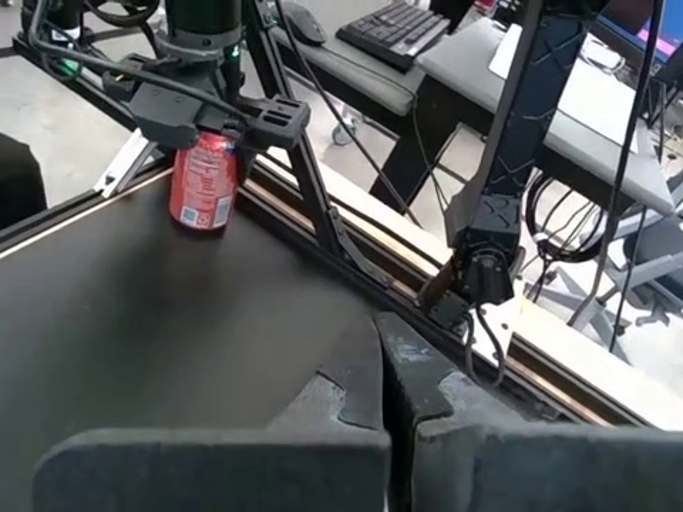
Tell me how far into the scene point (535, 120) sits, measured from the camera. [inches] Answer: 15.1 inches.
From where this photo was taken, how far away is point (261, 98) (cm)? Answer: 46.3 centimetres.
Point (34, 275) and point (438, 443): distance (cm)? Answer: 42.9 centimetres.
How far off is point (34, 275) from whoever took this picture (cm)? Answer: 38.7 centimetres.
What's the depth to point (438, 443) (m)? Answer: 0.062 metres.
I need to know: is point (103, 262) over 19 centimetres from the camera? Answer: Yes.
